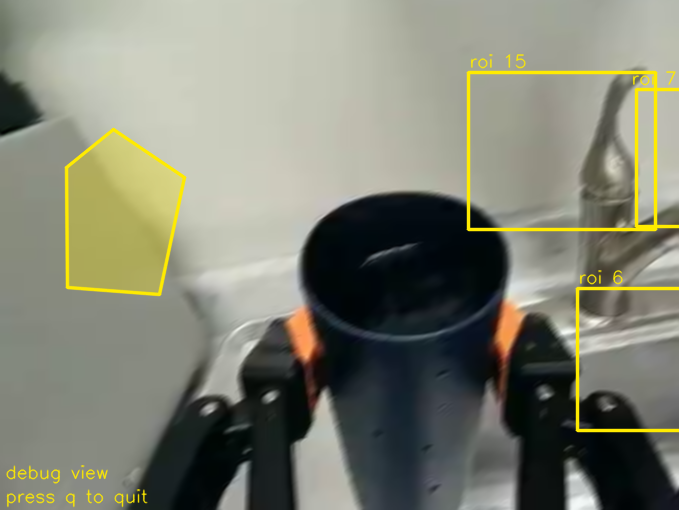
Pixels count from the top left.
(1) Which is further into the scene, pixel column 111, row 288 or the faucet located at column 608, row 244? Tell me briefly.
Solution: Pixel column 111, row 288, by depth.
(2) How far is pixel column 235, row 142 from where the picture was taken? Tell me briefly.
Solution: Roughly 0.442 meters from the viewpoint.
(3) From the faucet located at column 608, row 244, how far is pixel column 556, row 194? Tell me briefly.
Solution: Close to 0.131 meters.
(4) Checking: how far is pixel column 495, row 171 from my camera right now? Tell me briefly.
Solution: 0.422 meters or so.
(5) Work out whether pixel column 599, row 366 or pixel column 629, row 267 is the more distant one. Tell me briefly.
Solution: Pixel column 599, row 366.
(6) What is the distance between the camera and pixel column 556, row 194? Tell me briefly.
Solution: Depth: 0.428 meters.
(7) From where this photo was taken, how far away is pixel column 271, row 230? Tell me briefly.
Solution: Estimated at 0.501 meters.
